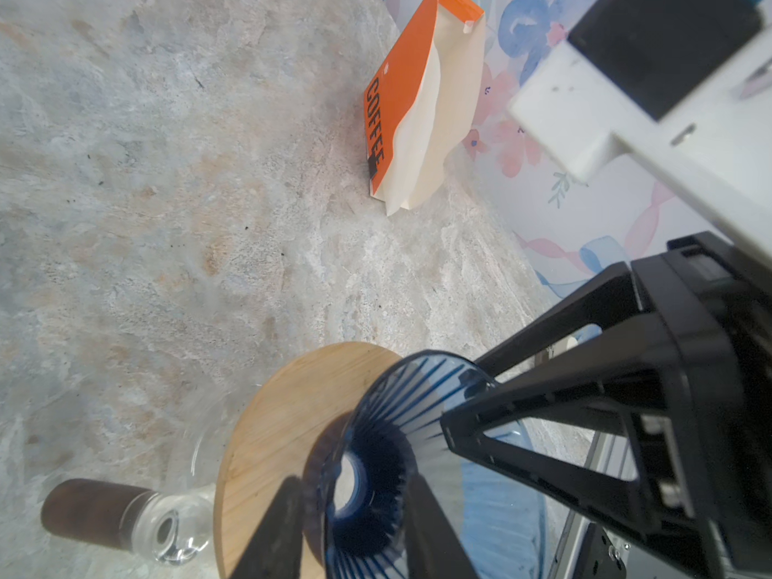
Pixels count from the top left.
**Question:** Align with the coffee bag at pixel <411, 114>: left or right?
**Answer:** right

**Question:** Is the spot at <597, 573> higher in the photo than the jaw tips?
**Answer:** no

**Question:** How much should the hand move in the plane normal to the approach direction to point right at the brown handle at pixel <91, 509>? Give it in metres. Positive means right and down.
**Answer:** -0.107, 0.059

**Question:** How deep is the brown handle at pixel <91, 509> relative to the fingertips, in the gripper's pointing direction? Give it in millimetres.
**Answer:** 37

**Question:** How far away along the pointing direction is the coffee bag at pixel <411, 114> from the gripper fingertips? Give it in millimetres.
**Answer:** 288

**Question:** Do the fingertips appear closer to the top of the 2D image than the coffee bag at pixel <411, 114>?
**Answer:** no

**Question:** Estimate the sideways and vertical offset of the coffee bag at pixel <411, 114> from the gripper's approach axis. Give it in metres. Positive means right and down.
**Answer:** 0.054, -0.064

